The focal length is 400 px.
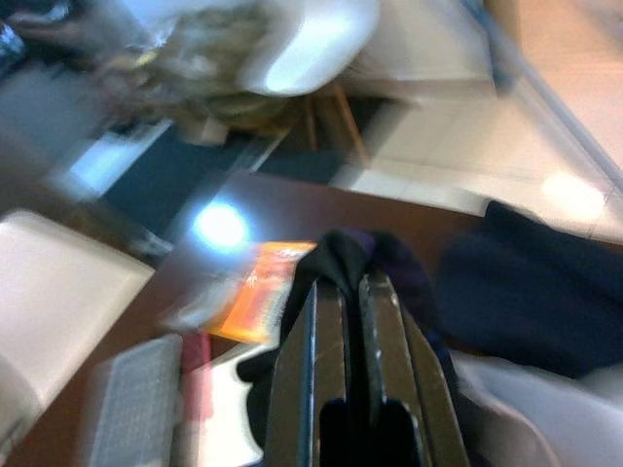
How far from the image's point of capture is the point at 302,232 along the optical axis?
0.46 meters

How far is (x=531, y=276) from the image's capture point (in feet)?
0.92

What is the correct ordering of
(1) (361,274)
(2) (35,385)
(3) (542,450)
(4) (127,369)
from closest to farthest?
(1) (361,274), (3) (542,450), (4) (127,369), (2) (35,385)

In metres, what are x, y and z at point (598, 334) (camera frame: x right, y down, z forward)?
(0.169, 0.060, 0.235)

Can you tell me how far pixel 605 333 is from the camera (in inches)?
9.21

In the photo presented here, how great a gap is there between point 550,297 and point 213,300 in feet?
1.11

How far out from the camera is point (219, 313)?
17.30 inches

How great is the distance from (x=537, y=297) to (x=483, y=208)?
0.307 ft

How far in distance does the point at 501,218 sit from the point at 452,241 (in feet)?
0.14

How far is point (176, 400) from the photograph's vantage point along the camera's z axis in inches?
15.44

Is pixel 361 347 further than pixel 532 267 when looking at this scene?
No

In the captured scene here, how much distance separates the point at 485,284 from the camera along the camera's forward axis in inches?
11.54

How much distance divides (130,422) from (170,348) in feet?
0.27

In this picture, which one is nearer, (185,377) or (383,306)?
(383,306)

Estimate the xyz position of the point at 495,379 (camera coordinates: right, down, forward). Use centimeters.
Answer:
(10.9, 8.8, 23.8)

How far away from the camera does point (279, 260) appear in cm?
44.2

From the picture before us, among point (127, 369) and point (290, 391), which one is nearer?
point (290, 391)

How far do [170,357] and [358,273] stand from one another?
38.7 cm

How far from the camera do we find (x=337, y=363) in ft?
0.23

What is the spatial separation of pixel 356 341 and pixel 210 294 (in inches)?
16.13

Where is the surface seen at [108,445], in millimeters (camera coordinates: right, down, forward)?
(-190, 197, 367)

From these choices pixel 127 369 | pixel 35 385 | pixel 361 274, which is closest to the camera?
pixel 361 274

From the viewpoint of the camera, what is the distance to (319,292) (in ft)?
0.29
